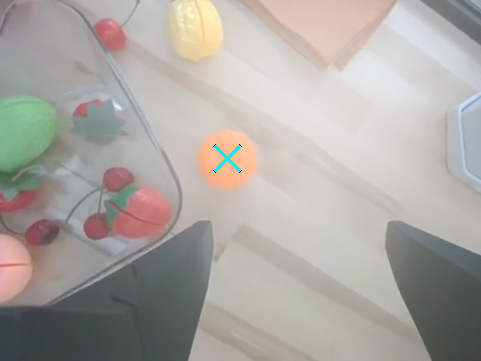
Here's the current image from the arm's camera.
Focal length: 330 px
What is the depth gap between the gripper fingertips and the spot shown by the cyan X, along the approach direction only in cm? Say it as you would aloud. seventeen centimetres
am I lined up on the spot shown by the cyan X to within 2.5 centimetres no
